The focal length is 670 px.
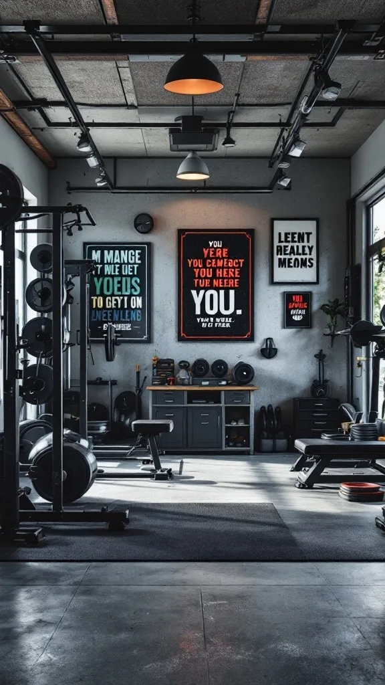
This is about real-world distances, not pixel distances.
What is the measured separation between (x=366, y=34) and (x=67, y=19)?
8.06ft

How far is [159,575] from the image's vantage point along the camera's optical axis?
3.61 m

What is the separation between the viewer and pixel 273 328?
932 centimetres

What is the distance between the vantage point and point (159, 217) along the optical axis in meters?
9.38

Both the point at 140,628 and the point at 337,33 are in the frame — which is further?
the point at 337,33

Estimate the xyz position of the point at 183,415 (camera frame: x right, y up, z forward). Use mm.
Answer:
(-118, -954, 8680)

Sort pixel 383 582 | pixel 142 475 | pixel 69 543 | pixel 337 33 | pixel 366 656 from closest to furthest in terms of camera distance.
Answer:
1. pixel 366 656
2. pixel 383 582
3. pixel 69 543
4. pixel 337 33
5. pixel 142 475

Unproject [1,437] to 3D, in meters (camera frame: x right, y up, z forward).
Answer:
(-1.51, -0.75, 5.27)

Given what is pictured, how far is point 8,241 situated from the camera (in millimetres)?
4332

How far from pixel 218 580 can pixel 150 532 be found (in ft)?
3.62

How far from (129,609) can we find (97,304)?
6.54 meters

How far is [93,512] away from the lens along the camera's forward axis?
468 centimetres

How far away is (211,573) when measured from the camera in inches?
143

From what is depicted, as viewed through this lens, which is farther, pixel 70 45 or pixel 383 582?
pixel 70 45

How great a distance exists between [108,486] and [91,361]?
3.19m

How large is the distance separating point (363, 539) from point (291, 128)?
15.4 feet

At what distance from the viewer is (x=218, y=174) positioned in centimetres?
939

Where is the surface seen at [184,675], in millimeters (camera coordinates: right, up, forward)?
(-28, -1203, 2410)

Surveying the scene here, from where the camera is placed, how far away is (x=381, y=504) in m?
5.45

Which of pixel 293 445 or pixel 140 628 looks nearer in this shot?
pixel 140 628

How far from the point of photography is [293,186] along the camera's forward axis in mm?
9391

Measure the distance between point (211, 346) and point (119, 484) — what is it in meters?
3.36

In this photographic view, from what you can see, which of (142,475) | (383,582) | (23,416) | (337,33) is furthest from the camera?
(23,416)
